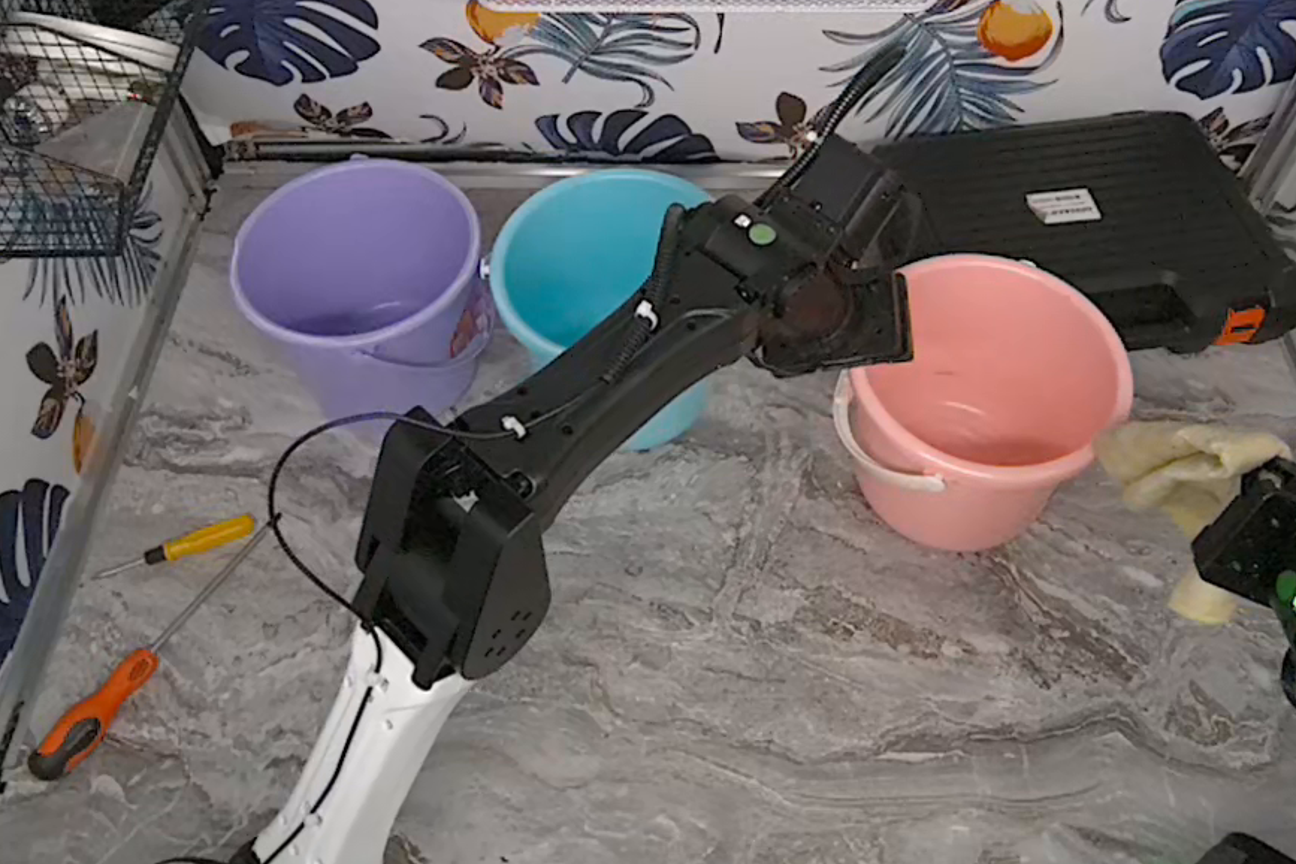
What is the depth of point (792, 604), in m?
0.927
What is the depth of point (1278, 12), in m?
1.113
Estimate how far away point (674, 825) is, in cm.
82.1
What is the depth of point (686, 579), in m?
0.944
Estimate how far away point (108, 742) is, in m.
0.857
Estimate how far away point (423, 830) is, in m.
0.820
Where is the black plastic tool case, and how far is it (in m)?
(1213, 207), 1.115 m
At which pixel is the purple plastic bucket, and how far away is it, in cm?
(371, 274), 94.0 cm
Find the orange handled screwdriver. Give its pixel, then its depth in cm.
(75, 739), 83.6 cm
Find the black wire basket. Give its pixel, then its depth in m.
(17, 94), 0.853 m
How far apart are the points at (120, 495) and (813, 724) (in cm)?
63.5
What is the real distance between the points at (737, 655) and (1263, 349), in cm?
60.5
